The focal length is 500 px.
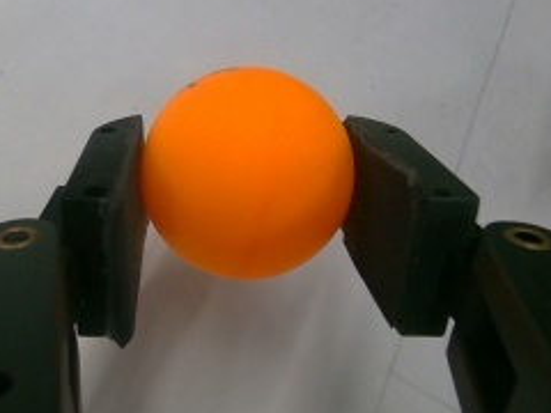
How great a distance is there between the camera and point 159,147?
95mm

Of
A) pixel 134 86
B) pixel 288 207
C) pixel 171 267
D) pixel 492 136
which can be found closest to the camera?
pixel 288 207

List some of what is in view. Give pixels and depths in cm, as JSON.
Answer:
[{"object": "ball", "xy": [246, 173], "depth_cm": 8.7}]

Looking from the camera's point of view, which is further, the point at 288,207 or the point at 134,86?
the point at 134,86

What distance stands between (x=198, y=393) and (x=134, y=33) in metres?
0.114

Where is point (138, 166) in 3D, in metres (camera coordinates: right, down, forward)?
(-0.028, -0.008, 0.099)

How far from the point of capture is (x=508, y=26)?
0.219m

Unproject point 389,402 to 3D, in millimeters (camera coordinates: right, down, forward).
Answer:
(28, 49, 130)

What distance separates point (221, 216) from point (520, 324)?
0.048m

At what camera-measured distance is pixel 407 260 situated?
0.084m

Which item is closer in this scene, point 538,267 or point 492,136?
point 538,267

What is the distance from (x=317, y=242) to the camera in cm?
9.6

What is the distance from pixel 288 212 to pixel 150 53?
0.310 ft

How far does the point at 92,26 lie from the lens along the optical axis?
155mm

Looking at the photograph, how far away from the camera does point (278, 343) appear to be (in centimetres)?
12.8

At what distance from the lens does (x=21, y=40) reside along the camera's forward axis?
5.70 inches

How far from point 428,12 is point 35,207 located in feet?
0.554

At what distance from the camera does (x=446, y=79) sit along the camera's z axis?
0.631ft
